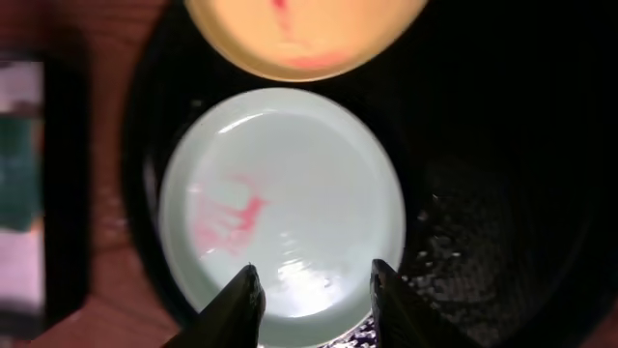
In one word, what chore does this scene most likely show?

Dishwashing

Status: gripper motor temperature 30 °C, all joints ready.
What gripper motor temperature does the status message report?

30 °C

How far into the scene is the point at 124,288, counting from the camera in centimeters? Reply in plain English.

Roughly 30 cm.

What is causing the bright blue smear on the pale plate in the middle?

The smear on that plate is pinkish red, not blue, and the photo doesn't show what caused it.

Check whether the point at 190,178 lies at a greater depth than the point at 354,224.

yes

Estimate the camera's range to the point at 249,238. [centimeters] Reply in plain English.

Maybe 25 cm.

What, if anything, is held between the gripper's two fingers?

Nothing clearly visible

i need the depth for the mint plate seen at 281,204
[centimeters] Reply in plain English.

The mint plate seen at 281,204 sits about 24 cm away.

